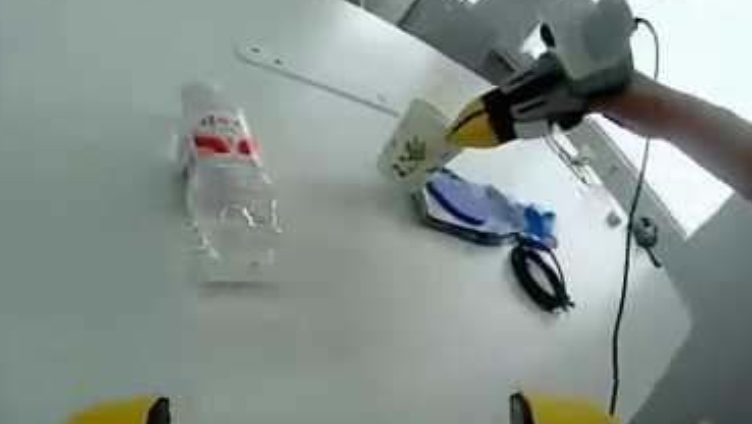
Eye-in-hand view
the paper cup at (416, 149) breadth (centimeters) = 6
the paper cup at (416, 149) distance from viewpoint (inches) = 16
